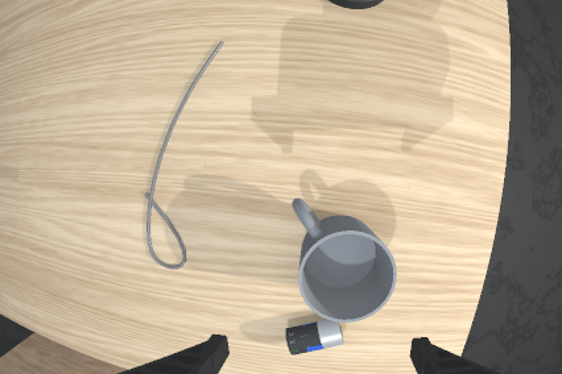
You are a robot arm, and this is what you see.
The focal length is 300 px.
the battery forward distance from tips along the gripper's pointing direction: 17.1 cm
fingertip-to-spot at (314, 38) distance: 29.9 cm
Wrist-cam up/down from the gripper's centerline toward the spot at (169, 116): up
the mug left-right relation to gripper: right
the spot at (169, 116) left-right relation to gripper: left
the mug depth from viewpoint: 32.3 cm
